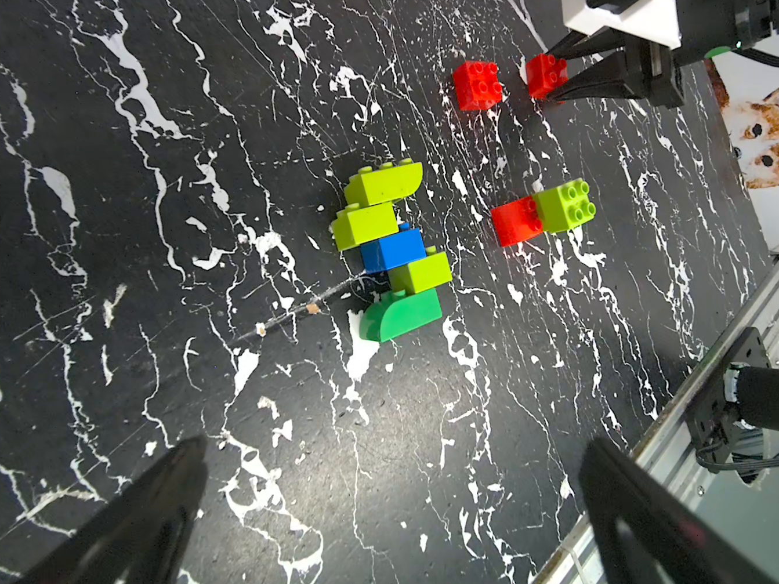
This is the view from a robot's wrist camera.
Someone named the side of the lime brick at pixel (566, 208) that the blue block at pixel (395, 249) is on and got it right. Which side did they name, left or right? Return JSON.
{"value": "left"}
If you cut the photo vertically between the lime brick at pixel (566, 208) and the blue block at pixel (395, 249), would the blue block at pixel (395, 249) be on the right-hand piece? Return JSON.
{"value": "no"}
